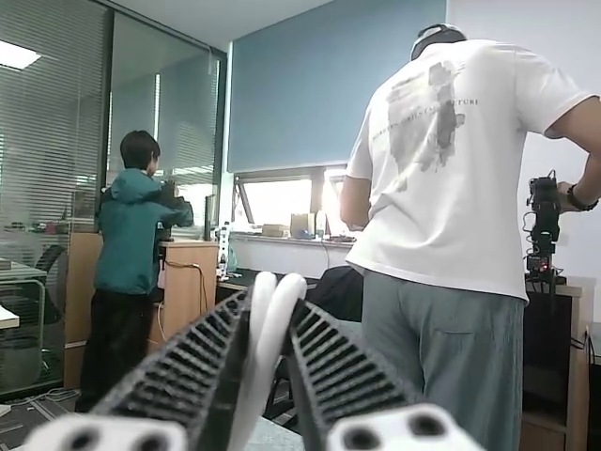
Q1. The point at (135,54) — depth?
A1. 289 centimeters.

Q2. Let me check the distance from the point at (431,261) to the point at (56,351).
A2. 208 centimeters.

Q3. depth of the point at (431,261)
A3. 79 centimeters.

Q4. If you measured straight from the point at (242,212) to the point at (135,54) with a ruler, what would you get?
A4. 129 centimeters.

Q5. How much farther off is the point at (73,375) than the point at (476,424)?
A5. 138 centimeters.

